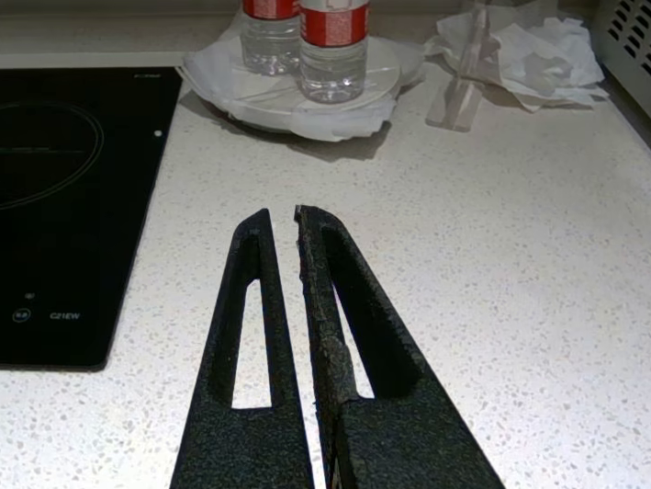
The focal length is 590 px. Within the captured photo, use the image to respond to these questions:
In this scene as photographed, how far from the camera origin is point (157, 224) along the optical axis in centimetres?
46.5

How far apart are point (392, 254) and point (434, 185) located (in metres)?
0.098

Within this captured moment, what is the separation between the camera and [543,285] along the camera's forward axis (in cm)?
44.2

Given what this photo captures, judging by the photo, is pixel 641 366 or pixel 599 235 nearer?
pixel 641 366

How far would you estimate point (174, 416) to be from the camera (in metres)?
0.342

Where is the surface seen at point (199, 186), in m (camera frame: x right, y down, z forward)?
(-0.110, -0.051, 0.506)

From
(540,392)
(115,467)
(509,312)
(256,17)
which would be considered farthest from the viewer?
(256,17)

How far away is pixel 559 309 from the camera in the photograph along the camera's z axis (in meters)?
0.427

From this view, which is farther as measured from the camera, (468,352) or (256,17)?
(256,17)

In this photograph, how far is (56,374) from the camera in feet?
1.167

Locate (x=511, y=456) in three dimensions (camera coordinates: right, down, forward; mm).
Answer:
(101, 116, 343)

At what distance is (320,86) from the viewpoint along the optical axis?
0.557 metres

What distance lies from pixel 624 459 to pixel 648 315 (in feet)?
0.390

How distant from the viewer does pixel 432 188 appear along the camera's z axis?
0.520 m

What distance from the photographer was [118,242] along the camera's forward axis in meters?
0.443

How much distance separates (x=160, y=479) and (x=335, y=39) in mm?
380

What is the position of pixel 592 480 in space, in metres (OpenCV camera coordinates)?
(0.141, 0.126, 0.338)

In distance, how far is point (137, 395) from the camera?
0.350 m

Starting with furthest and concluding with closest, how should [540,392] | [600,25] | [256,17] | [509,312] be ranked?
1. [600,25]
2. [256,17]
3. [509,312]
4. [540,392]

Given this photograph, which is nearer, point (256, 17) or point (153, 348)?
point (153, 348)

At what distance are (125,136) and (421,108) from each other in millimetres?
296

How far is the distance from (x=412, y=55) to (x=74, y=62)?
1.254 feet

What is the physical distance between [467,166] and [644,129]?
0.620ft
